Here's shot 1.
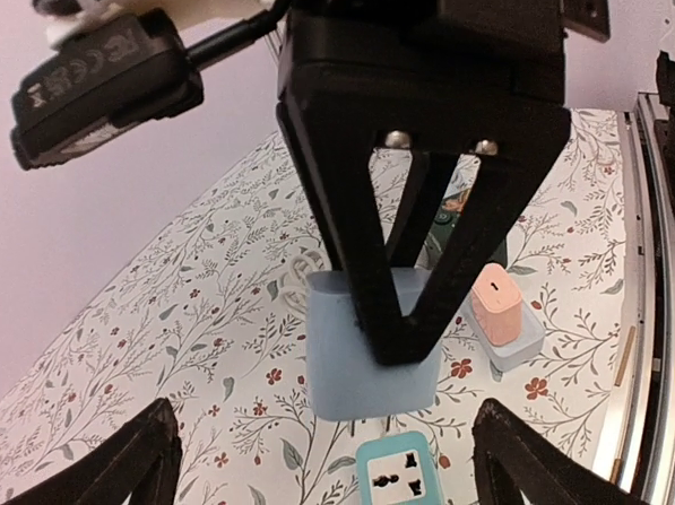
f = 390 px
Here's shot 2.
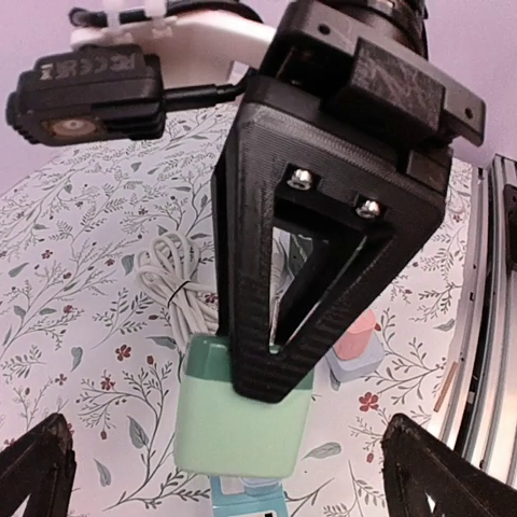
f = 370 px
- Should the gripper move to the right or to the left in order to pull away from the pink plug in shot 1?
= left
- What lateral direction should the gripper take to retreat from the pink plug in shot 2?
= left
